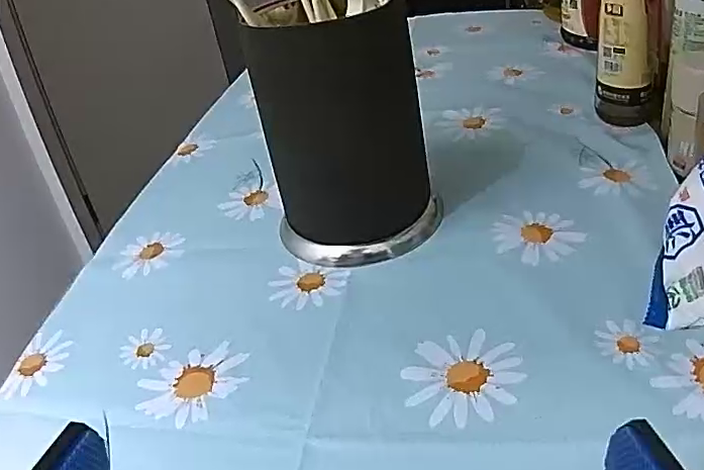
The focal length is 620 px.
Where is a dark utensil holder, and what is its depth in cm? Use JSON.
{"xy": [334, 87], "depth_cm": 35.4}
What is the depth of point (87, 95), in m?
1.63
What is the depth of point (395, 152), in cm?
39.3
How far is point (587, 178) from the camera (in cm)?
45.3
